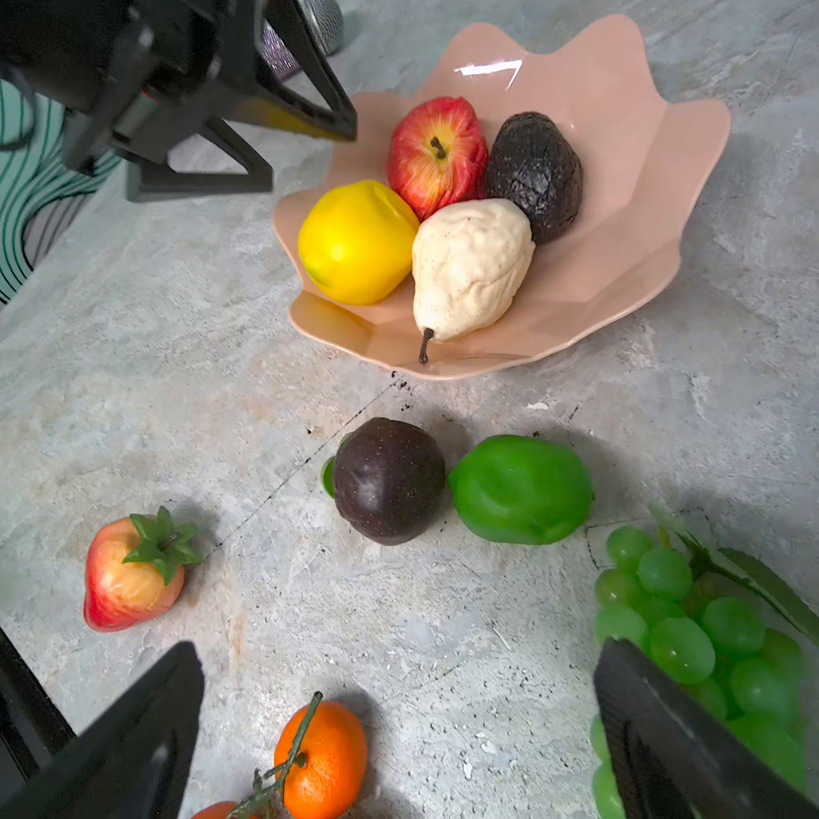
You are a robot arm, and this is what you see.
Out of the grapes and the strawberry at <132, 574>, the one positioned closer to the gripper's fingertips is the grapes.
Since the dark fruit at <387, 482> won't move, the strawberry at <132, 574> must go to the right in the image to meet it.
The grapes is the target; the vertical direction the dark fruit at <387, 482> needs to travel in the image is down.
